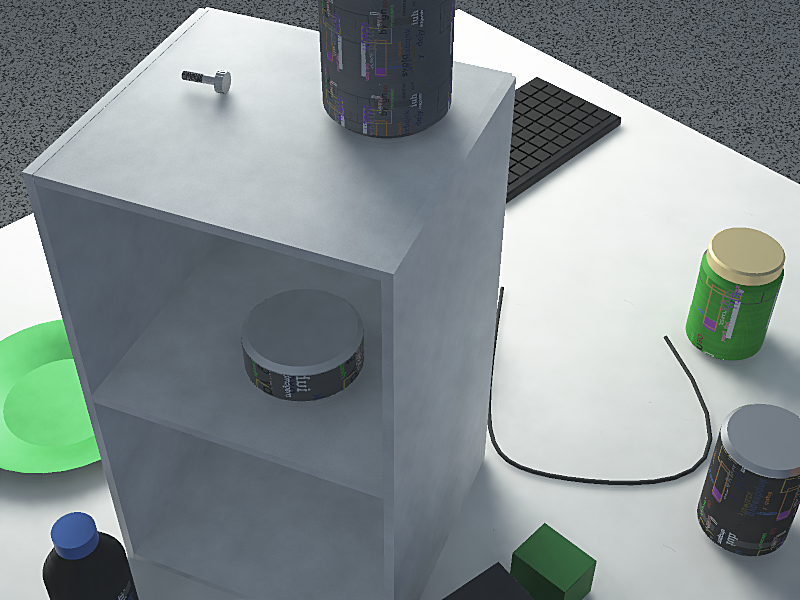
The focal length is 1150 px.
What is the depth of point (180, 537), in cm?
93.3
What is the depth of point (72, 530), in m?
0.779
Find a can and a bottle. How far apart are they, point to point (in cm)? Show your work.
Can: pixel (303, 345), depth ≈ 77.9 cm
Bottle: pixel (86, 563), depth ≈ 78.3 cm
Gap across the image ≈ 21.0 cm
Depth gap = 78.3 - 77.9 = 0.4 cm
Straight-line distance = √(gap across the image² + depth gap²) = √(21.0² + 0.4²) = 21.0 cm
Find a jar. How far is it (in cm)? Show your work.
Location: (735, 293)
Edge pixels: (720, 358), (752, 229)
Apparent span = √((752 - 720)² + (358 - 229)²) = 133 px
True span ≈ 12.4 cm
Depth = focal length × true span / apparent span = 1150 × 12.4 / 133 = 107.2 cm
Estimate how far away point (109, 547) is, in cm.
80.1
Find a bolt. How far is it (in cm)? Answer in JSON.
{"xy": [216, 80], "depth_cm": 71.6}
